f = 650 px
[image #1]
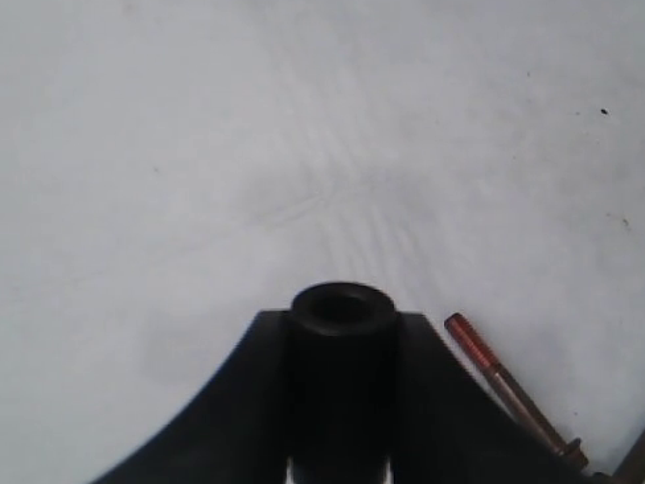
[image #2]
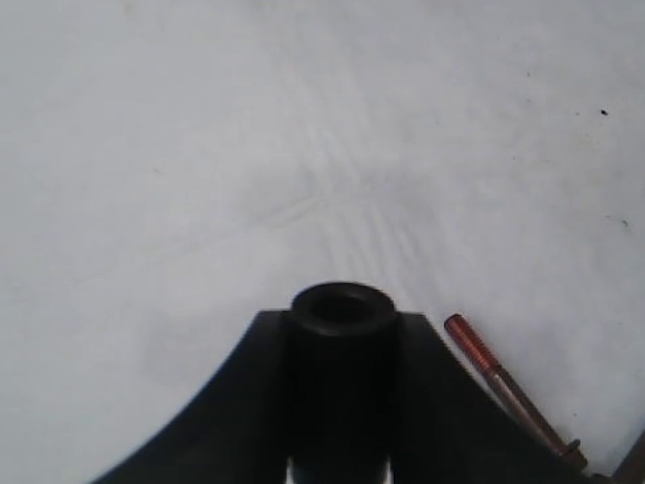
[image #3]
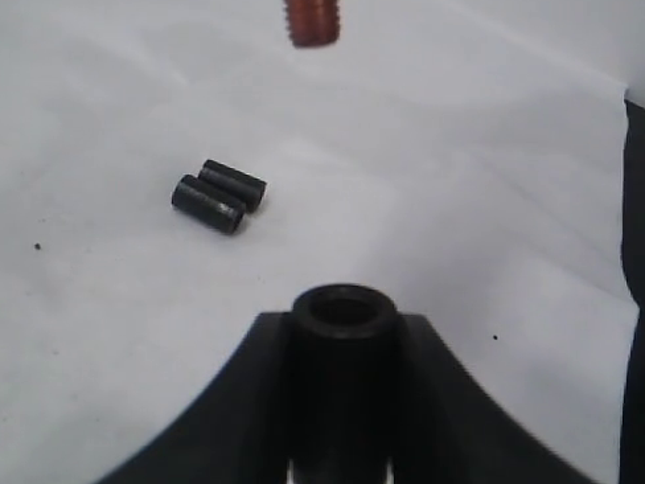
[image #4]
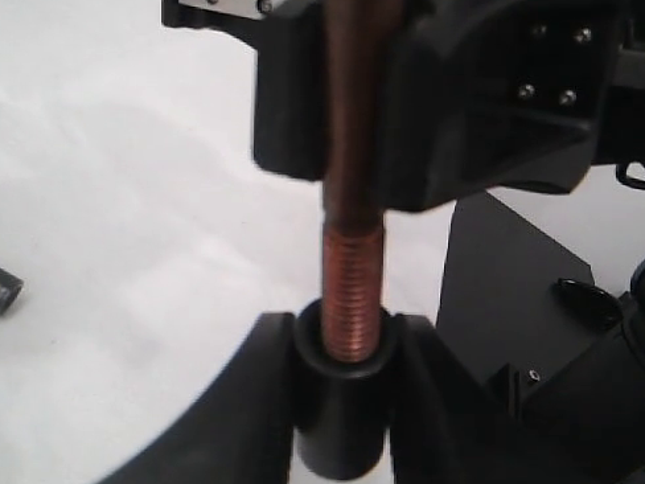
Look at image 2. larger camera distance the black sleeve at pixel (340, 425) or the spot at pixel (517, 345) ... spot at pixel (517, 345)
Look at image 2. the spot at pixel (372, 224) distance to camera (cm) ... 30.6
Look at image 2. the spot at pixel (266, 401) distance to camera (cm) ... 8.8
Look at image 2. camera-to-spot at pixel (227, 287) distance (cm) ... 29.7
